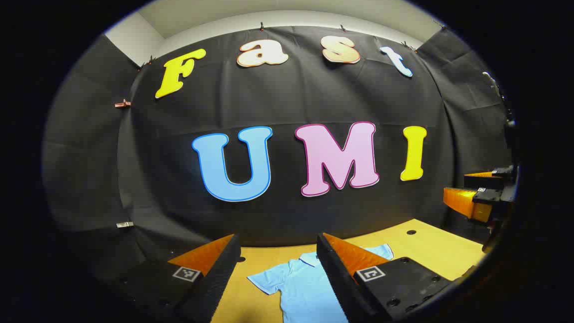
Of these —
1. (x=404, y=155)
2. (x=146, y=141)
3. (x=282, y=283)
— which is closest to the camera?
(x=282, y=283)

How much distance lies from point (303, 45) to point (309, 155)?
2.041ft

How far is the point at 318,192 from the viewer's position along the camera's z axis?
60.5 centimetres

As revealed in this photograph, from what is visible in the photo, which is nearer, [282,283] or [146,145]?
[282,283]

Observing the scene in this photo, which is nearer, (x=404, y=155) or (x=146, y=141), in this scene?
(x=146, y=141)

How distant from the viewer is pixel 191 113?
1.785 feet

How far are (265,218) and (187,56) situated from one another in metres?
0.985

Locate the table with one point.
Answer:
[429, 251]

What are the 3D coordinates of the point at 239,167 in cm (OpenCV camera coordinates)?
(-17.4, 2.6, 57.2)

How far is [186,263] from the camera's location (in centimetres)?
7.0

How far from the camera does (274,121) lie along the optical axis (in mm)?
581

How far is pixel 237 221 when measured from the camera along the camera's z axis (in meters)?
0.607

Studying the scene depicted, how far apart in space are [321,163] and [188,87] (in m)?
0.680

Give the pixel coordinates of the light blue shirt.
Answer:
(304, 291)

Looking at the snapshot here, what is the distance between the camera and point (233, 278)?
418 mm

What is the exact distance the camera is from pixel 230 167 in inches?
22.39

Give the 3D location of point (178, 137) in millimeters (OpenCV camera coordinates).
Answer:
(-440, -116, 540)

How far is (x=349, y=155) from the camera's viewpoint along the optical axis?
60.2 cm

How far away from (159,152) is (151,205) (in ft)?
0.938

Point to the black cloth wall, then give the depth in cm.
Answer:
(159, 181), 53.7 cm
